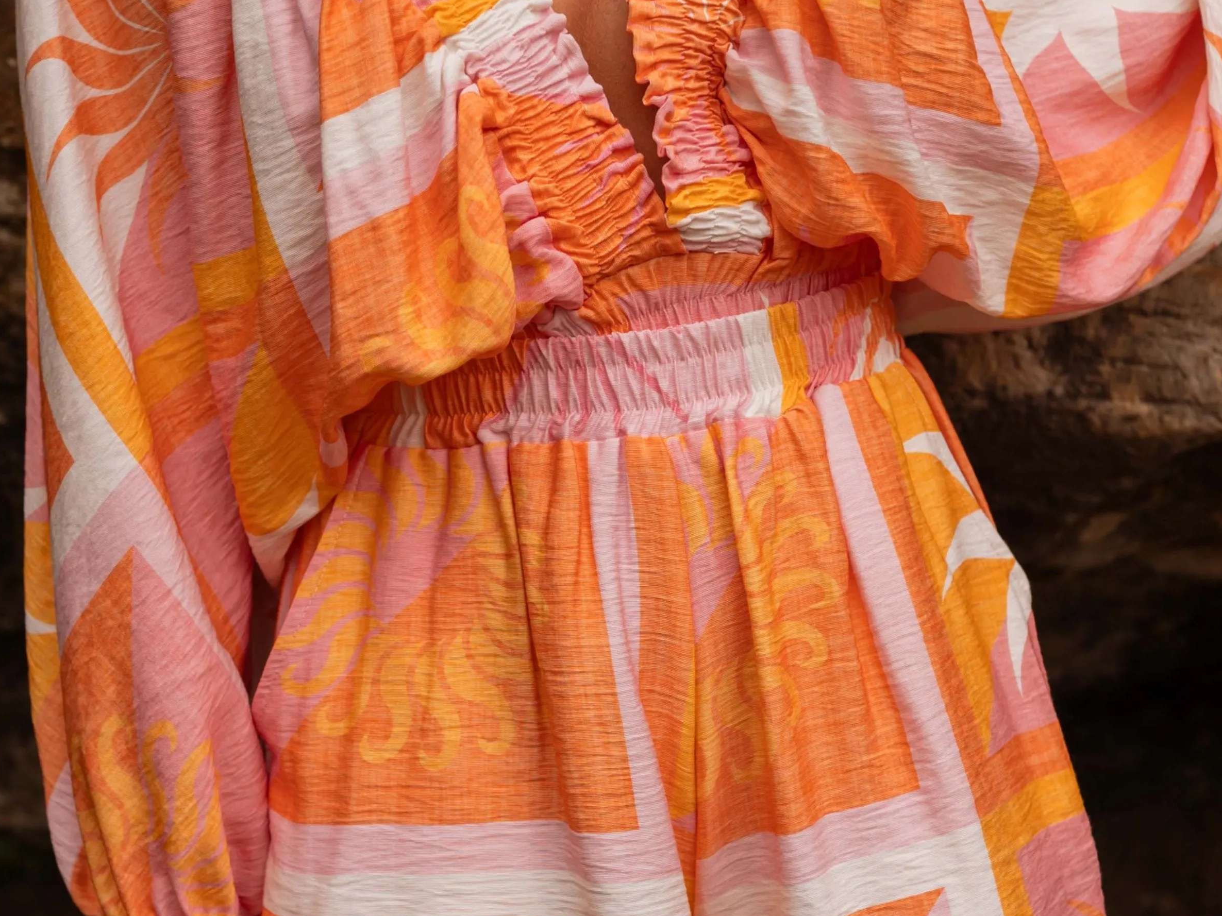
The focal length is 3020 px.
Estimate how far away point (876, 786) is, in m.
1.333
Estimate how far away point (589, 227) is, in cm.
131.5
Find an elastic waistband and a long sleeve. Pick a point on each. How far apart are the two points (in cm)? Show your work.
Elastic waistband: pixel (648, 377), depth ~ 134.7 cm
Long sleeve: pixel (135, 298), depth ~ 139.4 cm
Difference across the image ~ 24.0 cm
Depth difference = 139.4 - 134.7 = 4.7 cm
Total distance = sqrt(difference across the image**2 + depth difference**2) = sqrt(24.0**2 + 4.7**2) = 24.5 cm
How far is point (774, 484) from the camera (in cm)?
134.0
